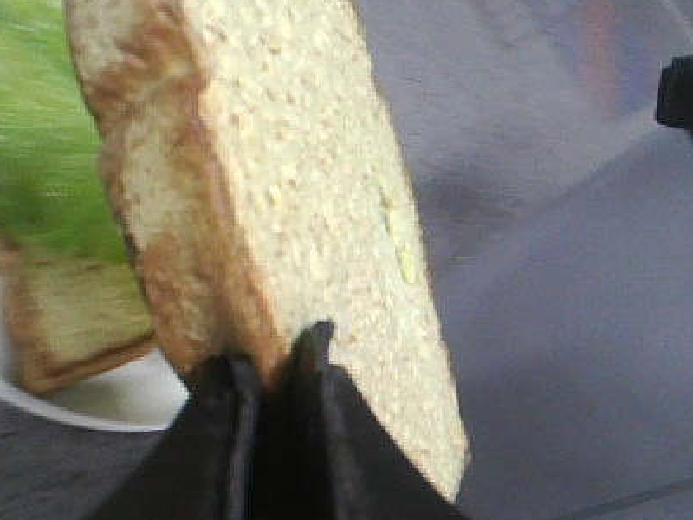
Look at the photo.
Input: what is the distance from camera to the surface at (148, 111) minus the distance to the surface at (390, 507)
Use inches. Reply in plain English.
Output: In this image, the surface at (148, 111) is behind the surface at (390, 507) by roughly 1.3 inches.
Input: Range to the surface at (136, 148), in inches? Reply in plain English.
Output: From where the picture was taken, the surface at (136, 148) is about 4.7 inches away.
Input: Compare the depth of the surface at (182, 158) and the surface at (338, 175). Which is farther? Reply in plain English.
Output: Of the surface at (182, 158) and the surface at (338, 175), the one sitting further away is the surface at (338, 175).
Input: At what distance from the camera does the surface at (170, 331) appear, in inches? Reply in plain English.
Output: In camera coordinates, the surface at (170, 331) has a depth of 4.8 inches.
Input: How far apart are the surface at (136, 148) and the surface at (12, 193) in real space, point to point, in inches? Reply in plain English.
Output: The vector from the surface at (136, 148) to the surface at (12, 193) has a length of 6.6 inches.
